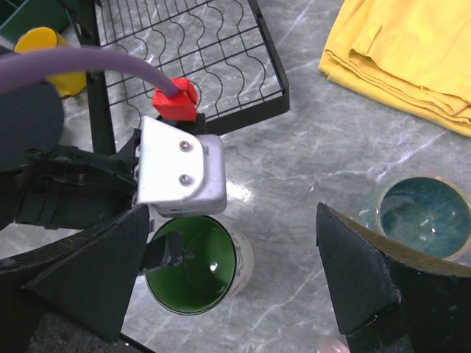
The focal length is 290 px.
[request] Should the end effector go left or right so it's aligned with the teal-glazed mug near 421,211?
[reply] right
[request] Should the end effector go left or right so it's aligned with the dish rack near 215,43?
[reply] left
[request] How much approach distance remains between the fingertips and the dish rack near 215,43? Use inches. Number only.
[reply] 16.0
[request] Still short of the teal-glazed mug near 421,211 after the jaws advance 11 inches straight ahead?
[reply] nope
